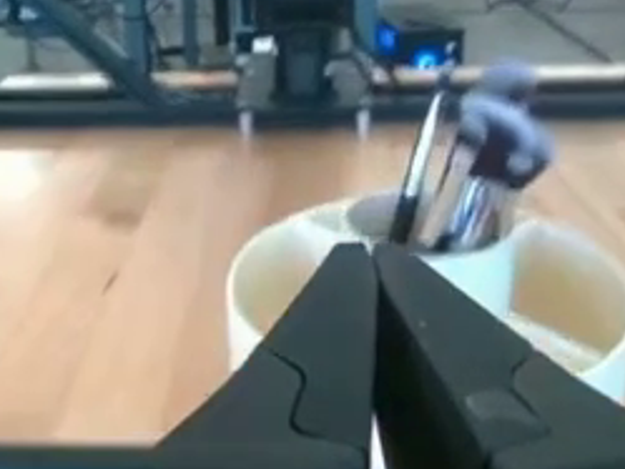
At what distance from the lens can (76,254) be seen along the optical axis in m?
0.551

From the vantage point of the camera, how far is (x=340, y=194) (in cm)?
63.2

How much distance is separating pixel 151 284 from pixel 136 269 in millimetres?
25

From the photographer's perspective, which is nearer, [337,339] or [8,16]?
[337,339]

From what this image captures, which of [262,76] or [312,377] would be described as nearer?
[312,377]

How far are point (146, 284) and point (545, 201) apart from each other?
0.304m

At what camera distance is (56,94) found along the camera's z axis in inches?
31.79

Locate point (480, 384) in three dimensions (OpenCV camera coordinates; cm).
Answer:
(1.4, 1.3, 7.2)

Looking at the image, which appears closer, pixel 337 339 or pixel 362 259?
pixel 337 339

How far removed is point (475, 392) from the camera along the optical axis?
0.230ft

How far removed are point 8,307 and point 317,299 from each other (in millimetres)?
443

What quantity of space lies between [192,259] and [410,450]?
471 mm

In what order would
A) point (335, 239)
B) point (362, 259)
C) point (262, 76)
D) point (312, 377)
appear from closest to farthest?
point (312, 377), point (362, 259), point (335, 239), point (262, 76)

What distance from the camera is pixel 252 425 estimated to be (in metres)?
0.064

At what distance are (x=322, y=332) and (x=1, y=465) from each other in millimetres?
47

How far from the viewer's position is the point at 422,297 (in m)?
0.091

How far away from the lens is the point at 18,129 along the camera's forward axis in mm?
775

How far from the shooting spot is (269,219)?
59.7 centimetres

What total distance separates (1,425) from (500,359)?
0.374 meters

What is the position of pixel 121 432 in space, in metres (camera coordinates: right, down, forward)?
(-0.091, 0.093, 0.395)

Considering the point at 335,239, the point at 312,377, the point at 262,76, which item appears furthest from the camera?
the point at 262,76

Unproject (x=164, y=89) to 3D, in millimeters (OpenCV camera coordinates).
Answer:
(-147, -144, 797)

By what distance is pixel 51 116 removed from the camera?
77.4 centimetres
